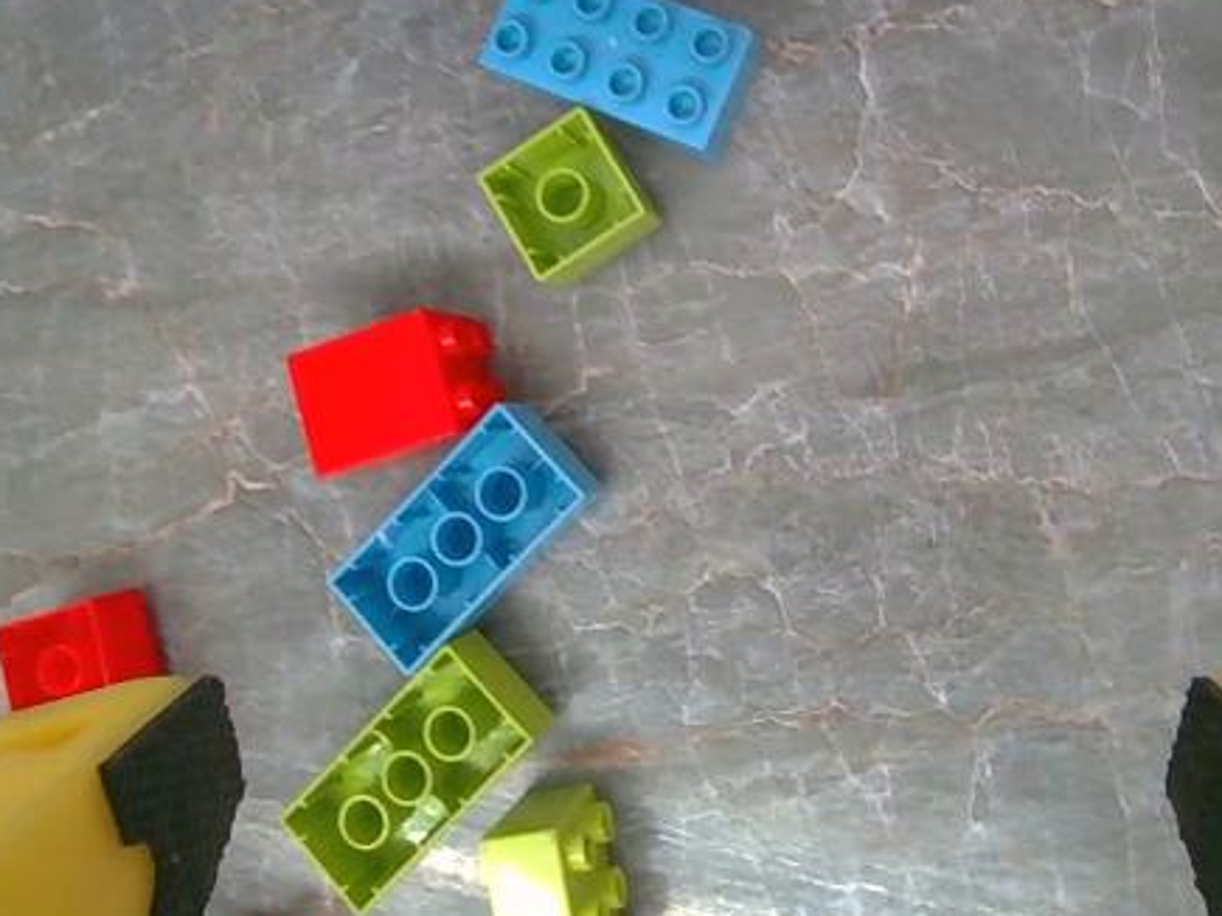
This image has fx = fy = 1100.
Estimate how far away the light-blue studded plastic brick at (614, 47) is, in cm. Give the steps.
Actual size: about 6.6 cm
Edge pixels: (505, 3), (739, 98)
Apparent size = sqrt((739 - 505)^2 + (98 - 3)^2) = 253 px
Distance from the camera = focal length * actual size / apparent size = 1100 * 6.6 / 253 = 28.7 cm
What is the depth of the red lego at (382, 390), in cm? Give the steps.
Actual size: about 4.9 cm
Edge pixels: (300, 416), (490, 356)
Apparent size = sqrt((490 - 300)^2 + (416 - 356)^2) = 199 px
Distance from the camera = focal length * actual size / apparent size = 1100 * 4.9 / 199 = 27.1 cm
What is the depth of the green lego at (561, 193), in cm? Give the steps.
Actual size: about 3.5 cm
Edge pixels: (528, 142), (605, 260)
Apparent size = sqrt((605 - 528)^2 + (260 - 142)^2) = 141 px
Distance from the camera = focal length * actual size / apparent size = 1100 * 3.5 / 141 = 27.3 cm
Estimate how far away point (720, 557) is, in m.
0.278
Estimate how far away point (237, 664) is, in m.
0.301
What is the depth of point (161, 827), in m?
0.082
